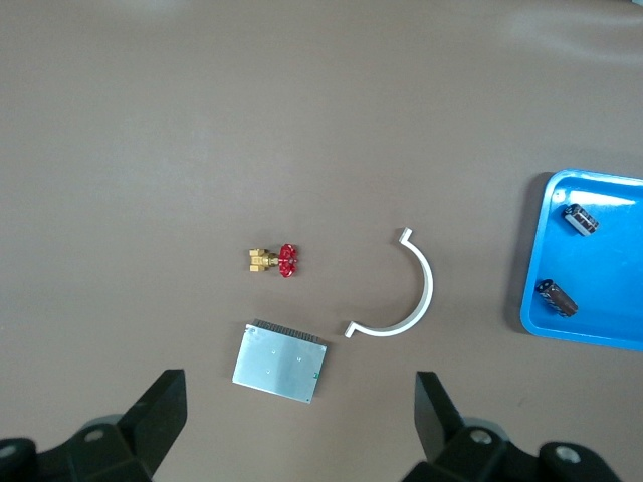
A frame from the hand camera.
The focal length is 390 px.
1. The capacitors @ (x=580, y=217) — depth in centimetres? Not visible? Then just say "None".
58.5 cm.
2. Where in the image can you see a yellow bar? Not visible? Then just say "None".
None
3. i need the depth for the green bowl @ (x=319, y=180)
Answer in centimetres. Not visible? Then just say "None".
None
